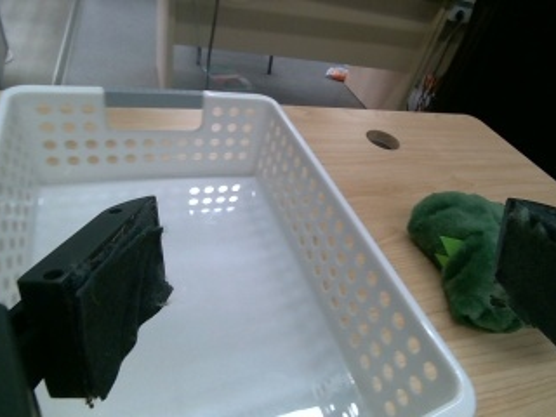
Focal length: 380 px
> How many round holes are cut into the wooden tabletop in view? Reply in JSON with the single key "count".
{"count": 1}
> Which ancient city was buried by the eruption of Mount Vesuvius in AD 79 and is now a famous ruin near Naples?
Pompeii
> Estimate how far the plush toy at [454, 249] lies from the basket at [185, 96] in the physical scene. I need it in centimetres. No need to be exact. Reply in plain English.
The straight-line distance between the basket at [185, 96] and the plush toy at [454, 249] is 27 cm.
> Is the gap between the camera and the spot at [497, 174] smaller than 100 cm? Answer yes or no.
Yes.
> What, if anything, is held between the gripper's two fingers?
Nothing
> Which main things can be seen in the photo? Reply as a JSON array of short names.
["white plastic basket", "green furry object", "wooden table", "black gripper fingers"]
